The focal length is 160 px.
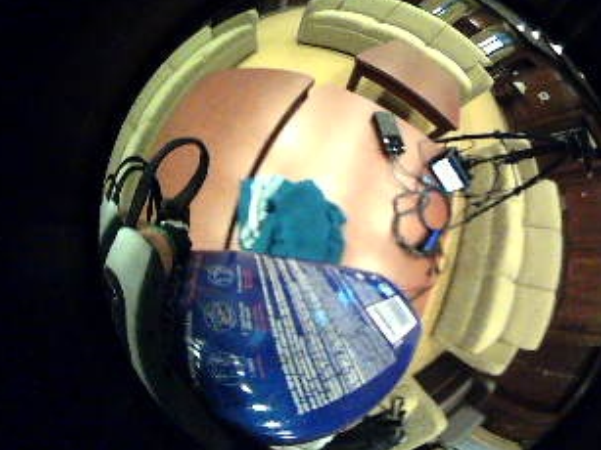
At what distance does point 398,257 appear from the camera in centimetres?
35.1

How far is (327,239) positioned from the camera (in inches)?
13.02

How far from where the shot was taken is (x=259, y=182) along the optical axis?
365mm

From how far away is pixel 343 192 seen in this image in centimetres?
37.1

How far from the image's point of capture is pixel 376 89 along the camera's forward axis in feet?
3.01

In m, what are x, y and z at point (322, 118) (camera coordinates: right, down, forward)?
(0.039, -0.297, 0.385)

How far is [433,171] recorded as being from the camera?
355 millimetres

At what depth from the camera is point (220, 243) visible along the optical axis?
376 mm

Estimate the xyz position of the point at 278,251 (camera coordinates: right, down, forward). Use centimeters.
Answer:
(-4.7, 5.4, 33.7)

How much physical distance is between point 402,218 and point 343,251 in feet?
0.60

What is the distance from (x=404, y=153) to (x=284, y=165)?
0.33m

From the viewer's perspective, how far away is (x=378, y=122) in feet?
1.18

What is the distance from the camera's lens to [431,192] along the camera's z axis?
0.36 m

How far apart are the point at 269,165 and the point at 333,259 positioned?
277 mm

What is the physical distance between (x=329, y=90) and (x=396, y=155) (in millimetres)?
304

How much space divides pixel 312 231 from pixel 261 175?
20.0 centimetres

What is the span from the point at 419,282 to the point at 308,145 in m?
0.49

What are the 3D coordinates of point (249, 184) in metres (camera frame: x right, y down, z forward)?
(-0.123, -0.090, 0.365)
